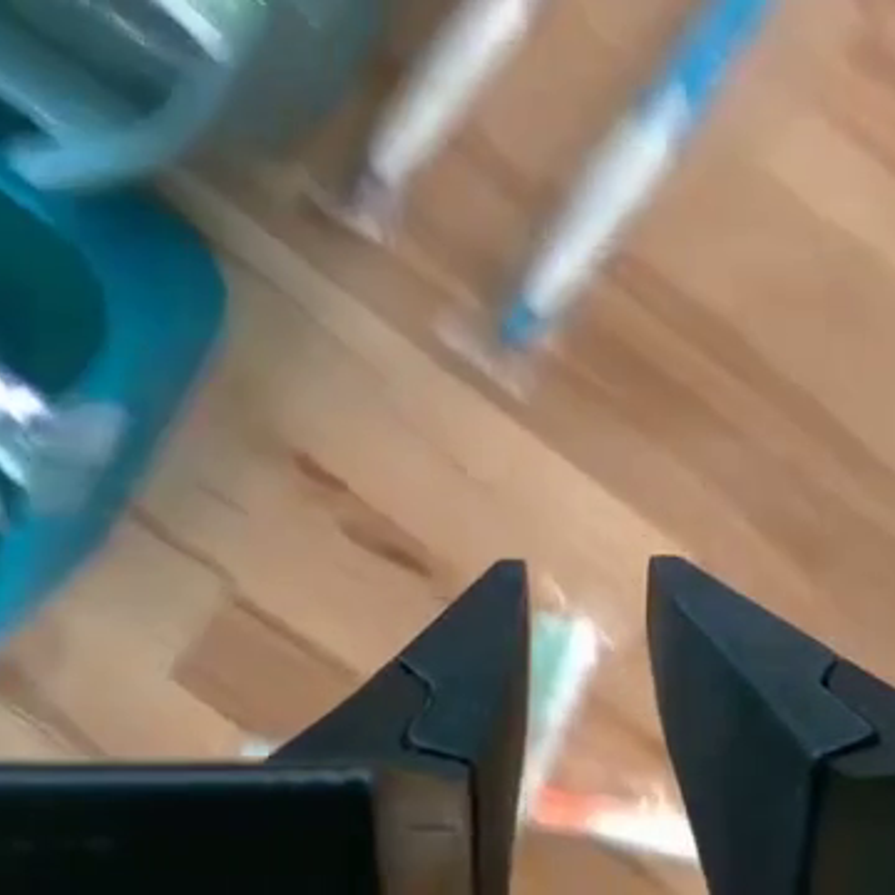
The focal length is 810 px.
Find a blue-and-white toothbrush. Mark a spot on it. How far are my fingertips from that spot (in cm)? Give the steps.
Where the fingertips would meet: pixel (602, 585), depth ≈ 10.9 cm
Blue-and-white toothbrush: pixel (637, 157), depth ≈ 18.8 cm
Ahead = object depth - fingertip depth = 18.8 - 10.9 = 7.9 cm
Right of the fingertips ≈ 1.6 cm
Down from the fingertips ≈ -8.6 cm
Distance = sqrt(ahead^2 + right^2 + down^2) = sqrt(7.9^2 + 1.6^2 + (-8.6)^2) = 11.8 cm
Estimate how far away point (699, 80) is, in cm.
18.3
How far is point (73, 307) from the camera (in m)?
0.220
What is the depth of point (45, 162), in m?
0.129
